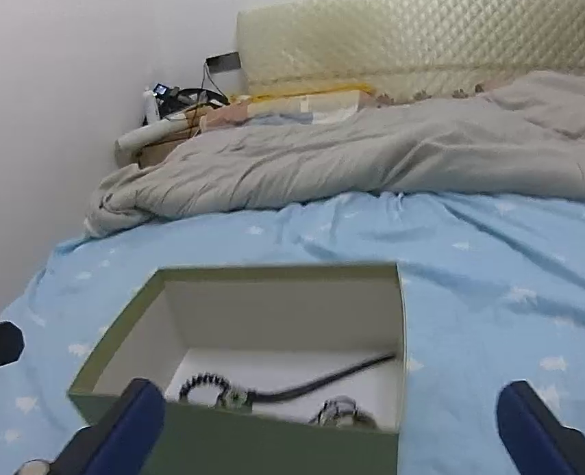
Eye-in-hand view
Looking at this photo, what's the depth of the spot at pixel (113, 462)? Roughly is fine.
3 inches, roughly.
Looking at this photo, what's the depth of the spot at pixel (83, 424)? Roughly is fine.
15 inches, roughly.
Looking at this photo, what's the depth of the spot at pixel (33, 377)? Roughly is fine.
18 inches, roughly.
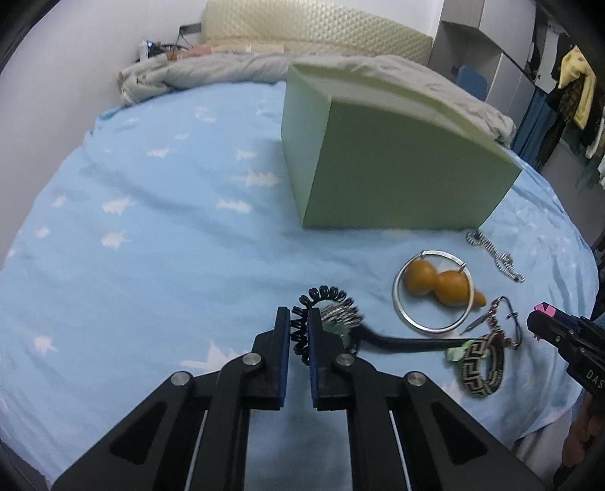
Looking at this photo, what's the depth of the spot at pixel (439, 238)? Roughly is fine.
8 inches, roughly.
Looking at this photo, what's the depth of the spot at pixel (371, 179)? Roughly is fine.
6 inches, roughly.
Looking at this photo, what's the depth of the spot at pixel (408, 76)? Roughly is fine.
32 inches, roughly.
